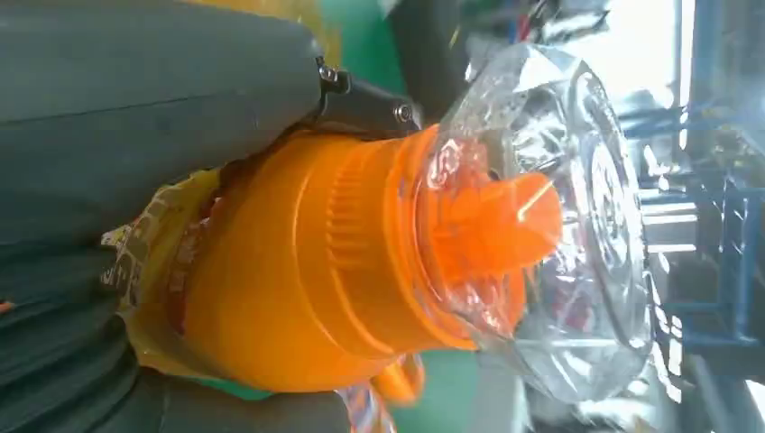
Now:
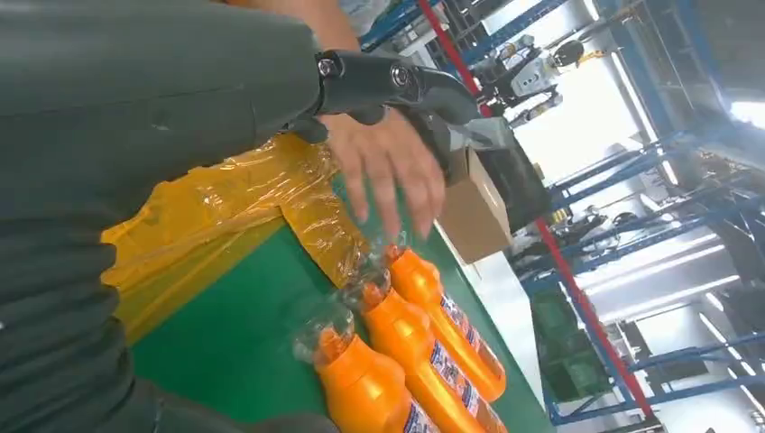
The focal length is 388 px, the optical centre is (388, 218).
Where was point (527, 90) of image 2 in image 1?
[572, 7]
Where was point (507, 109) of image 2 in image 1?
[544, 23]
